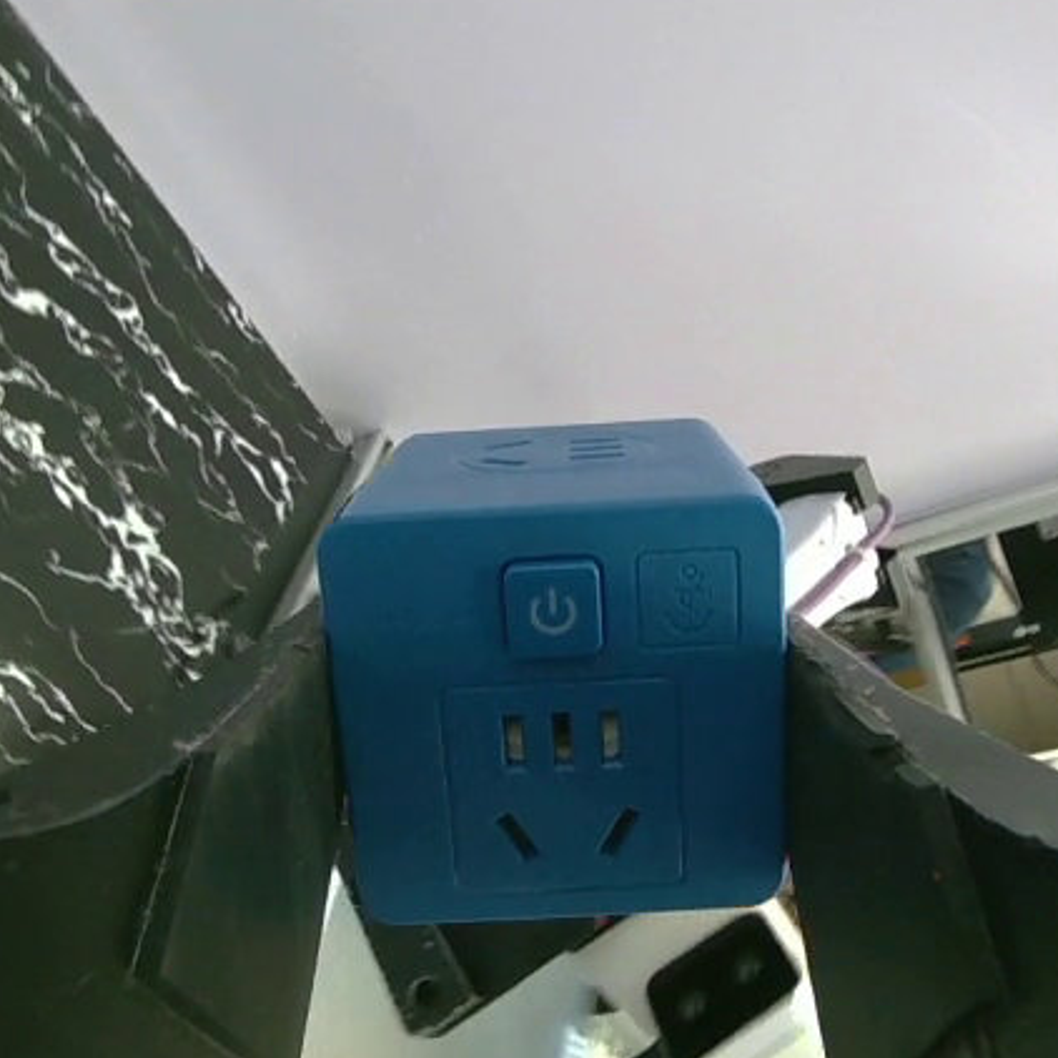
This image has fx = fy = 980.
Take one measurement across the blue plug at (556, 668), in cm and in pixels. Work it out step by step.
True span: about 7.3 cm
Edge pixels: (543, 430), (570, 916)
Span in the image = sqrt((570 - 543)^2 + (916 - 430)^2) = 487 px
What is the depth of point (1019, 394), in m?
0.849
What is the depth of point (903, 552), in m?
0.940
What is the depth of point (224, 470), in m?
0.717
